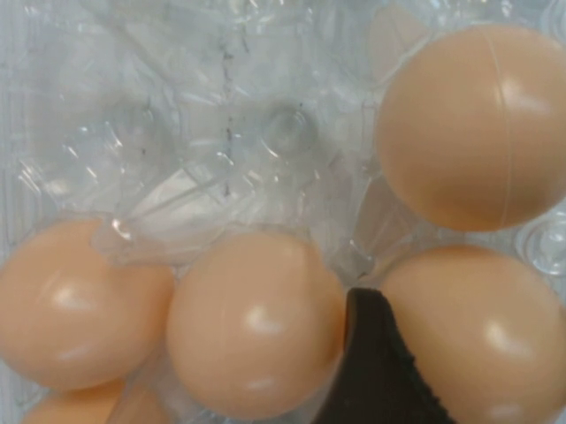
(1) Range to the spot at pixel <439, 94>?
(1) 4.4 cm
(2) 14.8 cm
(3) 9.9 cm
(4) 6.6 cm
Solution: 3
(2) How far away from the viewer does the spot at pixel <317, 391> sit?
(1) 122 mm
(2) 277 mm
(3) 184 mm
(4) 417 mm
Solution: 1
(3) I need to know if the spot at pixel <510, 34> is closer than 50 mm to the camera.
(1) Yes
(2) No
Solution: 2
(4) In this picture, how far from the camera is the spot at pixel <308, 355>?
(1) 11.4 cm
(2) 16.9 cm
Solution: 1
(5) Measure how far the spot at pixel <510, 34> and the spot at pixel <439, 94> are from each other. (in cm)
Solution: 1.8 cm.
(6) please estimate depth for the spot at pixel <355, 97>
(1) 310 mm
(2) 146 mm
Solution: 2
